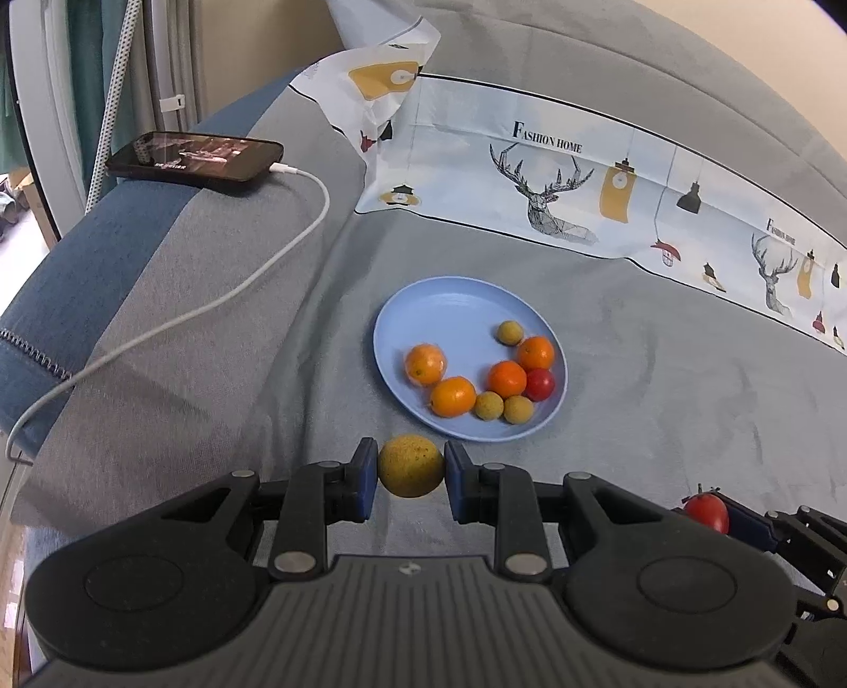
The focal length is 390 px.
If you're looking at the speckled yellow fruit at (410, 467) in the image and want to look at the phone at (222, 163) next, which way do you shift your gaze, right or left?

Left.

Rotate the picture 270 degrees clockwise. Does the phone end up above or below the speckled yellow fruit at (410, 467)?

Below.

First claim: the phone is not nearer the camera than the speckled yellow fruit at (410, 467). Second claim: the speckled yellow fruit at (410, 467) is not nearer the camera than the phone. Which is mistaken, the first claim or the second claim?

The second claim.

